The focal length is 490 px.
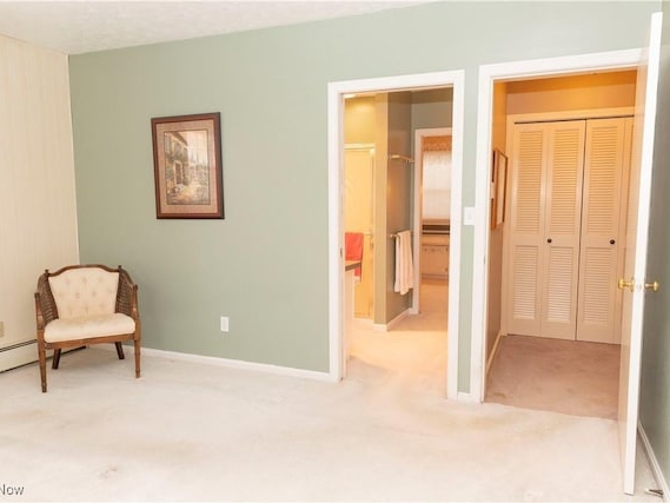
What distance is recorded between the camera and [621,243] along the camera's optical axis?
169 inches

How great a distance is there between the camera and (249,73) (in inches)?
137

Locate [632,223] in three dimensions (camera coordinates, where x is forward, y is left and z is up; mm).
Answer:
(2293, -1381, 131)

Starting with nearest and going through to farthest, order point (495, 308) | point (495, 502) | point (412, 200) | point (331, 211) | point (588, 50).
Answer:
point (495, 502) → point (588, 50) → point (331, 211) → point (495, 308) → point (412, 200)

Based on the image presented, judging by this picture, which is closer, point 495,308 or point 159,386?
point 159,386

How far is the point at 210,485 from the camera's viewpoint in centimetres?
222

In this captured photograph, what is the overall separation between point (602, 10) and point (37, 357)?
4.55 metres

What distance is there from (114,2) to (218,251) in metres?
1.74

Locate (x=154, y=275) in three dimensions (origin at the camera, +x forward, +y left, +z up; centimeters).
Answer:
(399, 146, -19)

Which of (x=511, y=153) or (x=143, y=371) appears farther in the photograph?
(x=511, y=153)

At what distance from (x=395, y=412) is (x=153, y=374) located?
1.84 meters

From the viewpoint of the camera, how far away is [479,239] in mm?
2989

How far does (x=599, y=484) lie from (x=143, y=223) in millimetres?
3507

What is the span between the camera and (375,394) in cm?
325

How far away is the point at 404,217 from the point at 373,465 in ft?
11.1

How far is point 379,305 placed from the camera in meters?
4.91

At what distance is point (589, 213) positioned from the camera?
14.5 feet

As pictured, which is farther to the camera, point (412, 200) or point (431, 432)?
point (412, 200)

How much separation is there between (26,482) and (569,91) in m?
4.74

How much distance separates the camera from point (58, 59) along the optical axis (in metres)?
4.02

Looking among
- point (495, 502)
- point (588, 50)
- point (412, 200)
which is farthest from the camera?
point (412, 200)

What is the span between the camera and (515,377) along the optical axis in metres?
3.54

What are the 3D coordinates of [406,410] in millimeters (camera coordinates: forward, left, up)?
(2981, -433, -958)
